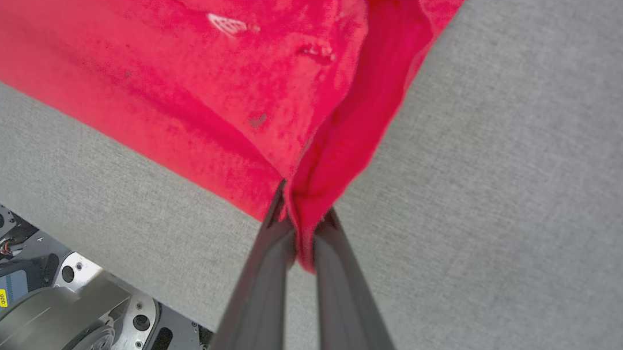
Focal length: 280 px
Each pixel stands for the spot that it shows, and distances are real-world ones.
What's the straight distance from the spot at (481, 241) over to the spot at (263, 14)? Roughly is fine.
17 centimetres
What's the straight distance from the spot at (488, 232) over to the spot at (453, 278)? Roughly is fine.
3 centimetres
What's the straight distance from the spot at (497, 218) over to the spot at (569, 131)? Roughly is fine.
6 centimetres
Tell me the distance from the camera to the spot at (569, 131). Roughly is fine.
14 centimetres
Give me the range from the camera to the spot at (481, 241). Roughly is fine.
15 centimetres
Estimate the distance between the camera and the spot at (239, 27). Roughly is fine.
15 centimetres
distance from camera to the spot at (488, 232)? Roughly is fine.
15 centimetres
